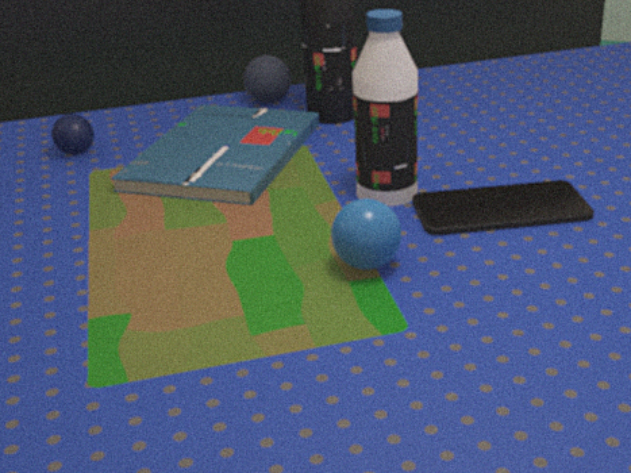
(1) Checking: how far is the ball at (266, 79) from my camera right now?
A: 102 cm
B: 198 cm
Solution: A
(2) How far away does the point at (560, 154) sit from the point where this was shot?
A: 30 cm
B: 52 cm
C: 88 cm
Solution: C
(3) i need the depth for the point at (176, 272)
A: 71 cm
B: 102 cm
Solution: A
(4) Is the point at (291, 133) further back in the scene than the point at (396, 85)?
A: Yes
B: No
Solution: A
(5) What's the distance to the book at (219, 154) from the camera position?
A: 42 cm
B: 186 cm
C: 89 cm
Solution: C
